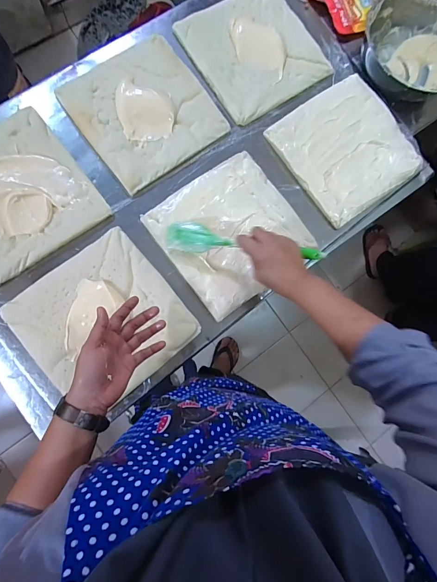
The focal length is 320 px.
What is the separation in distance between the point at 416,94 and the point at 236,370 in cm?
110.8

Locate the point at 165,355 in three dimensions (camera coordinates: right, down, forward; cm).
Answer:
(-9.5, 11.6, 57.8)

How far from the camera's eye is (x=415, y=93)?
757 mm

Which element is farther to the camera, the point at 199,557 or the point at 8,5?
the point at 8,5

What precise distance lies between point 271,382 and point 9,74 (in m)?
1.69

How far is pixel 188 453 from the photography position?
10.43 inches

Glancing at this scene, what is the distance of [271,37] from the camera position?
26.66 inches

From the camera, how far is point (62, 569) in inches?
7.33

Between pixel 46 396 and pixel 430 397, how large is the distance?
565mm

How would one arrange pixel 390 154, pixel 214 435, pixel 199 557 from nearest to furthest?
pixel 199 557
pixel 214 435
pixel 390 154

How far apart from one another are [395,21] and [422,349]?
900mm

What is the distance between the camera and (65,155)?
606 millimetres

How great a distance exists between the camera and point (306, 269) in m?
0.49

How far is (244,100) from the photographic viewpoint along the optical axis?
2.181 ft

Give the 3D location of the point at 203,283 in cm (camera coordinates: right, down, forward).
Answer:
(-2.9, -1.4, 59.5)

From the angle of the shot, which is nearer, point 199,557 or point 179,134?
point 199,557

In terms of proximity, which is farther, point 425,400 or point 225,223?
point 225,223

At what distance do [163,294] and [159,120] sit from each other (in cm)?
34.5

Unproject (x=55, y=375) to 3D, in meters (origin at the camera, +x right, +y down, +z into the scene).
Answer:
(-0.274, 0.141, 0.540)

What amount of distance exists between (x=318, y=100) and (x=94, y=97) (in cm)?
45.9

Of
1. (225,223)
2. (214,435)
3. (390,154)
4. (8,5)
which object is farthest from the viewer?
(8,5)

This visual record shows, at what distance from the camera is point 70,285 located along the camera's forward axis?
566 mm

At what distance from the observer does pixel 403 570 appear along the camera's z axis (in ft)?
0.57
